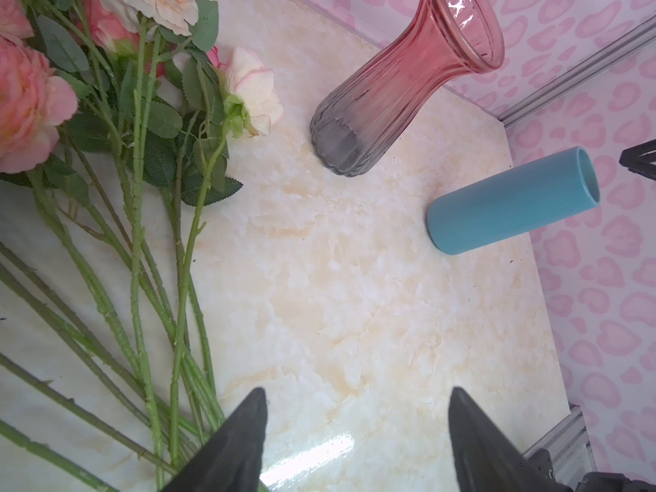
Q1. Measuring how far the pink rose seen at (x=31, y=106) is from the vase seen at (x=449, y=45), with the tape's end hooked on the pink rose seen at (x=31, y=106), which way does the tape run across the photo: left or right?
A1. Right

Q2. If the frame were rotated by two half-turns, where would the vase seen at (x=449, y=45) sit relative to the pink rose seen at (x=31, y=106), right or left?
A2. Right

